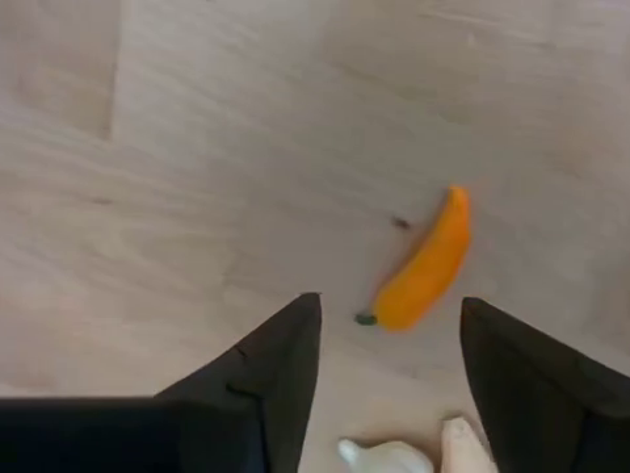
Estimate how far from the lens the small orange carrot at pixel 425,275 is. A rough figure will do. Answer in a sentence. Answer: The depth is 127 millimeters.
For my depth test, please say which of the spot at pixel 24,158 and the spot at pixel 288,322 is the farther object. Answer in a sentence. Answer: I'd go with the spot at pixel 24,158.
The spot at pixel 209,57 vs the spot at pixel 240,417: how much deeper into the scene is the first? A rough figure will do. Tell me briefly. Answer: Approximately 65 millimeters.
